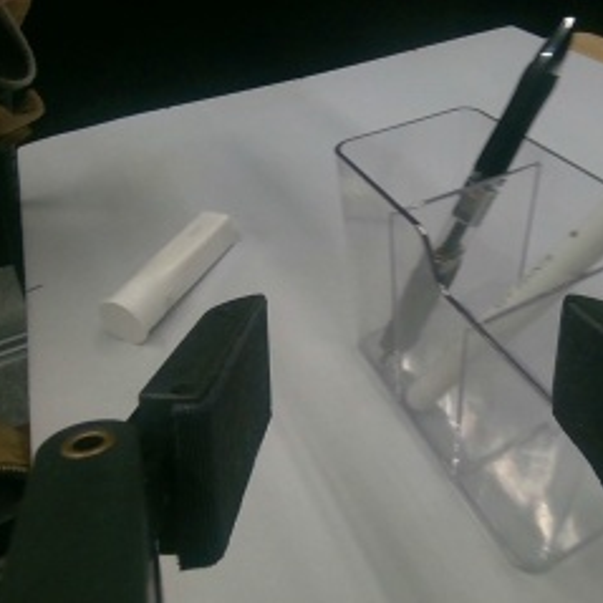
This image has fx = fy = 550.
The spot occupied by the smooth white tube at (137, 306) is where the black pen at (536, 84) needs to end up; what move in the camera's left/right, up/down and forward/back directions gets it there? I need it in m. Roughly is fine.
left by 0.16 meters, then down by 0.07 meters, then forward by 0.08 meters
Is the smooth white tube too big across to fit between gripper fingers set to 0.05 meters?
nope
